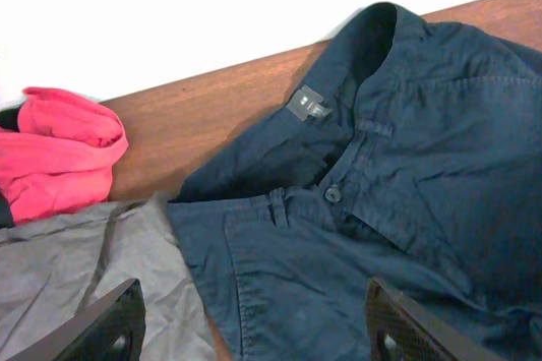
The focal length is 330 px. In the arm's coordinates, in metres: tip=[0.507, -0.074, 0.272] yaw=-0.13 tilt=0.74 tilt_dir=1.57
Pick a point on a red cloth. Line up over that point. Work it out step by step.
Red cloth: pixel (47, 162)
Spot straight below the gripper: (283, 279)
Gap right in the image ≈ -0.277 m
Gap up in the image ≈ 0.129 m
Image right, in the arm's axes = (cos(yaw), sin(yaw)) = (cos(-0.13), sin(-0.13)) = (0.992, -0.130)
Image up, in the arm's axes = (-sin(yaw), cos(yaw)) = (0.130, 0.992)
Move = gap right * image right + gap up * image up = -0.277 * (0.992, -0.130) + 0.129 * (0.130, 0.992) = (-0.258, 0.164) m
Goal = tip + move = (0.507, -0.074) + (-0.258, 0.164) = (0.249, 0.090) m
Distance to move = sqrt((-0.258)^2 + 0.164^2) = 0.306 m
Already lined up (within 0.02 m)? 0.306 >= 0.02, so no
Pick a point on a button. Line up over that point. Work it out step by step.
Button: pixel (332, 194)
Spot straight below the gripper: (283, 279)
Gap right in the image ≈ 0.052 m
Gap up in the image ≈ 0.086 m
Image right, in the arm's axes = (cos(yaw), sin(yaw)) = (cos(-0.13), sin(-0.13)) = (0.992, -0.130)
Image up, in the arm's axes = (-sin(yaw), cos(yaw)) = (0.130, 0.992)
Move = gap right * image right + gap up * image up = 0.052 * (0.992, -0.130) + 0.086 * (0.130, 0.992) = (0.063, 0.079) m
Goal = tip + move = (0.507, -0.074) + (0.063, 0.079) = (0.570, 0.005) m
Distance to move = sqrt(0.063^2 + 0.079^2) = 0.101 m
Already lined up (within 0.02 m)? 0.101 >= 0.02, so no
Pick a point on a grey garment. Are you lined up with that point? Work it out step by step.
Grey garment: pixel (15, 280)
Spot straight below the gripper: (283, 279)
Gap right in the image ≈ -0.280 m
Gap up in the image ≈ -0.005 m
Image right, in the arm's axes = (cos(yaw), sin(yaw)) = (cos(-0.13), sin(-0.13)) = (0.992, -0.130)
Image up, in the arm's axes = (-sin(yaw), cos(yaw)) = (0.130, 0.992)
Move = gap right * image right + gap up * image up = -0.280 * (0.992, -0.130) + (-0.005) * (0.130, 0.992) = (-0.278, 0.031) m
Goal = tip + move = (0.507, -0.074) + (-0.278, 0.031) = (0.229, -0.043) m
Distance to move = sqrt((-0.278)^2 + 0.031^2) = 0.280 m
Lined up (within 0.02 m)? 0.280 >= 0.02, so no
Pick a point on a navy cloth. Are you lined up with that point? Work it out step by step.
Navy cloth: pixel (413, 189)
Spot straight below the gripper: (283, 279)
Gap right in the image ≈ 0.139 m
Gap up in the image ≈ 0.093 m
Image right, in the arm's axes = (cos(yaw), sin(yaw)) = (cos(-0.13), sin(-0.13)) = (0.992, -0.130)
Image up, in the arm's axes = (-sin(yaw), cos(yaw)) = (0.130, 0.992)
Move = gap right * image right + gap up * image up = 0.139 * (0.992, -0.130) + 0.093 * (0.130, 0.992) = (0.150, 0.074) m
Goal = tip + move = (0.507, -0.074) + (0.150, 0.074) = (0.657, 0.000) m
Distance to move = sqrt(0.150^2 + 0.074^2) = 0.167 m
Lined up (within 0.02 m)? 0.167 >= 0.02, so no
